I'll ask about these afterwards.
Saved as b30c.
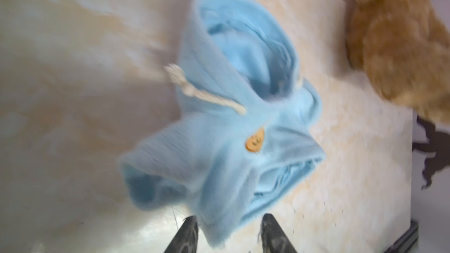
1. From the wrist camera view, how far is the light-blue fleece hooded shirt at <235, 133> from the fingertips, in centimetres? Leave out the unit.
5.5
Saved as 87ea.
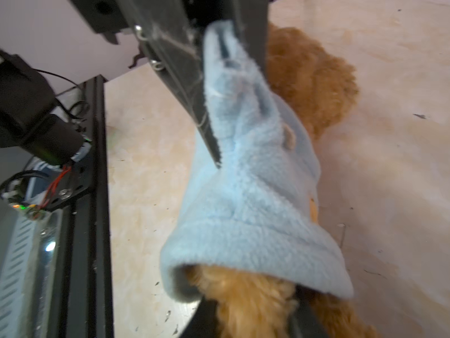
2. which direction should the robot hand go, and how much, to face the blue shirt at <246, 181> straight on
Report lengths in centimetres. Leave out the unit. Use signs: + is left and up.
(+0.1, +5.4)
